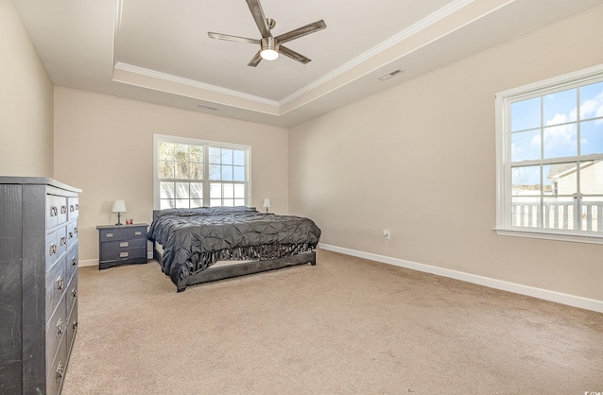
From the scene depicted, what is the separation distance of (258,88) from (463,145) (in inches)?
131

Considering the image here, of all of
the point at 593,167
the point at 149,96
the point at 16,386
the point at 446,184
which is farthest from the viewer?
the point at 149,96

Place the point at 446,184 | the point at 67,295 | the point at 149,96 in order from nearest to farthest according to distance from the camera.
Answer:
the point at 67,295
the point at 446,184
the point at 149,96

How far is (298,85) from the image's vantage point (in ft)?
15.6

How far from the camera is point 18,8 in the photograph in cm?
239

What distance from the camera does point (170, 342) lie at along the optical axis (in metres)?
1.98

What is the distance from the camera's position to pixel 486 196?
10.5 feet

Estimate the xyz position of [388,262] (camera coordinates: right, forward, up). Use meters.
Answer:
(1.33, 4.26, -0.98)

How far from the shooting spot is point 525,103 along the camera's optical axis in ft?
9.83

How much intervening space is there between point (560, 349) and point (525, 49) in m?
2.79

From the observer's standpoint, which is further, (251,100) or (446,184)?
(251,100)

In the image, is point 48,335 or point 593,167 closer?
point 48,335

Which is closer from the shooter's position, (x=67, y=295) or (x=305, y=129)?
(x=67, y=295)

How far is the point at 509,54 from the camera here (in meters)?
3.00

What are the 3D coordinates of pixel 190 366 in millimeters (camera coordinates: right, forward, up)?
(-678, 1708, -1028)

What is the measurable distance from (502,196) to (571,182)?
564 mm

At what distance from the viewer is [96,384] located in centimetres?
155

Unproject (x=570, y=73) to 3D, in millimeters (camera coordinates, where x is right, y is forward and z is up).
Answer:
(2506, 2614, 1159)

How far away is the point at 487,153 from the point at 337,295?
2.32m

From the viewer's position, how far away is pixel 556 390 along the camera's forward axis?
1471 millimetres

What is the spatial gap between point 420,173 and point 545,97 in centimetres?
150

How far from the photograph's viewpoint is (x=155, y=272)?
3796mm

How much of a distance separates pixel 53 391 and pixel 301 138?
17.8 feet
